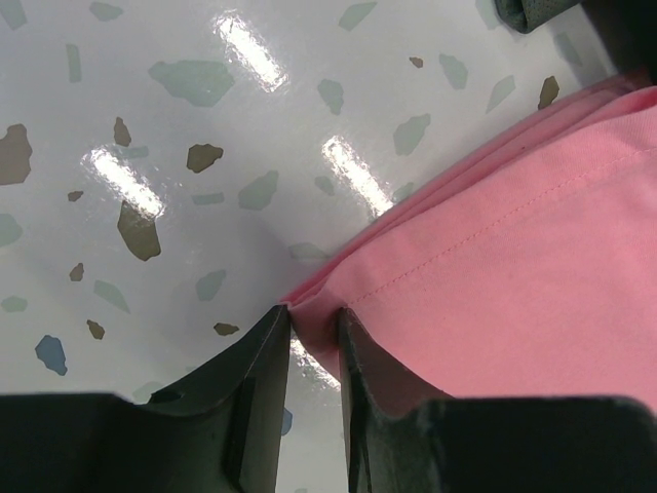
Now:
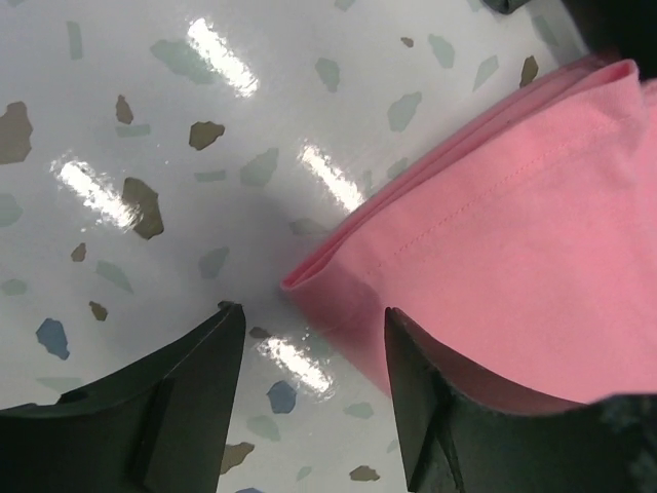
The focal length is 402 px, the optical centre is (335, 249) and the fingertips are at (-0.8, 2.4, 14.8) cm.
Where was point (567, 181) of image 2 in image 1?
[584, 212]
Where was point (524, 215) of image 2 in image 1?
[535, 246]
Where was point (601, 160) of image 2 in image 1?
[622, 191]
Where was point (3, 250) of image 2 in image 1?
[3, 268]
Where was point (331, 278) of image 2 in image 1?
[326, 302]
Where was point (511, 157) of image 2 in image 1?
[523, 187]
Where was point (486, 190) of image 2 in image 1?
[494, 220]
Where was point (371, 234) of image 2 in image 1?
[369, 260]
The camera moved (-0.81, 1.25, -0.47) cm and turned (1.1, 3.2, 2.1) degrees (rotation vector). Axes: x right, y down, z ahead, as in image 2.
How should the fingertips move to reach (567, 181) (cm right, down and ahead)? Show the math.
Match in image 1: (584, 212)
Lens distortion: small
Without the rotation = (584, 212) rotated by (-1.1, -3.2, -2.1) degrees = (552, 212)
Parallax in y = 212 - 181 = 31 px
Pixels from centre = 212 - 249 = -37 px
Depth = (focal length * move down - pixels from centre * move ahead) / parallax = (402 * 1.25 - (-37) * (-0.47)) / 31 = (502.5 - 17.39) / 31 = 485.11 / 31 = 15.6 cm
Right of the camera = (x - centre x) * depth / focal length = (567 - 335) * 15.6 / 402 = 9.0 cm
Down from the camera = (y - centre y) * depth / focal length = (181 - 249) * 15.6 / 402 = -2.6 cm
From the fingertips = (right, down, depth) - fingertips = (9.0, -2.6, 15.6) - (-0.8, 2.4, 14.8) = (9.8, -5.0, 0.8) cm
Between the fingers? no
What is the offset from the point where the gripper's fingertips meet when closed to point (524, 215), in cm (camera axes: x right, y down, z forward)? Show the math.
Match in image 1: (535, 246)
Lens distortion: small
Without the rotation = (535, 246) rotated by (-1.1, -3.2, -2.1) degrees = (508, 247)
Parallax in y = 247 - 215 = 32 px
Pixels from centre = 247 - 249 = -2 px
Depth = (focal length * move down - pixels from centre * move ahead) / parallax = (402 * 1.25 - (-2) * (-0.47)) / 32 = (502.5 - 0.94) / 32 = 501.56 / 32 = 15.7 cm
Right of the camera = (x - centre x) * depth / focal length = (524 - 335) * 15.7 / 402 = 7.4 cm
Down from the camera = (y - centre y) * depth / focal length = (215 - 249) * 15.7 / 402 = -1.3 cm
From the fingertips = (right, down, depth) - fingertips = (7.4, -1.3, 15.7) - (-0.8, 2.4, 14.8) = (8.2, -3.7, 0.9) cm
Between the fingers? no
